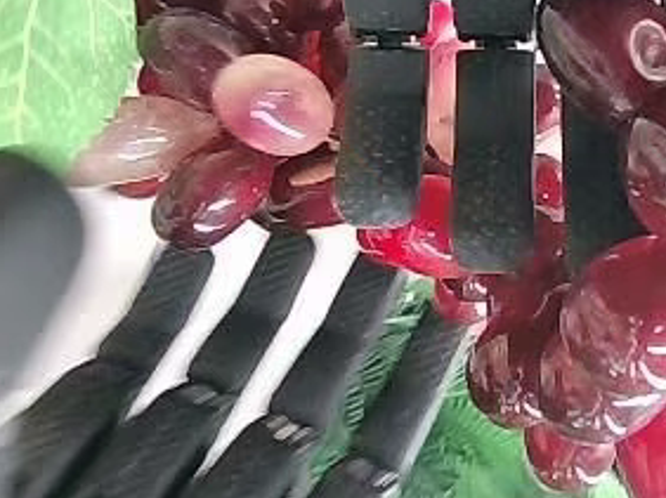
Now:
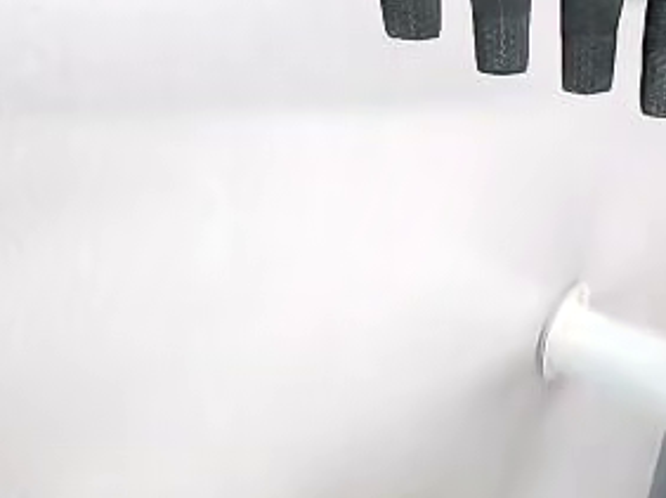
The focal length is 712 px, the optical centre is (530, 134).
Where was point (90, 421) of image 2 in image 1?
out of view
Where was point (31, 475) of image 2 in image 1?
out of view
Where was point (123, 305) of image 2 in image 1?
out of view
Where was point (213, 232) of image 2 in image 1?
out of view
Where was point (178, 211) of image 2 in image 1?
out of view
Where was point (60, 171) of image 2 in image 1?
out of view
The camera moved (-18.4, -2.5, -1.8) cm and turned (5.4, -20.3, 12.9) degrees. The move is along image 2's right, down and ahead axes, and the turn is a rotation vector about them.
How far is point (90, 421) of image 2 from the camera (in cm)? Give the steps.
Same point in image 1: out of view, so can't triangulate
Depth by eye ~ 82.0 cm
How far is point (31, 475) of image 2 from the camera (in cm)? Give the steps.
Same point in image 1: out of view, so can't triangulate
Depth by eye ~ 77.1 cm
